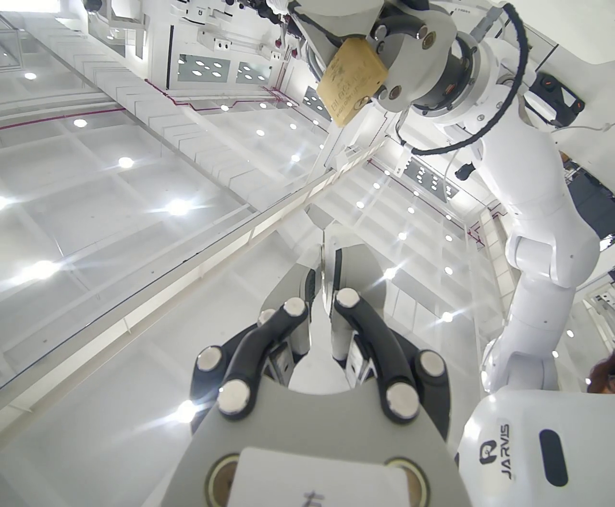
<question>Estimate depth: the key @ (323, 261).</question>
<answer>0.4 feet</answer>
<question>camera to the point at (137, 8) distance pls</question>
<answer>9.6 feet</answer>
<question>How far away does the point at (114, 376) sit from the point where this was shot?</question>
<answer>5.6 feet</answer>
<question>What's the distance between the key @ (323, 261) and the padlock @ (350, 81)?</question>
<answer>0.4 feet</answer>
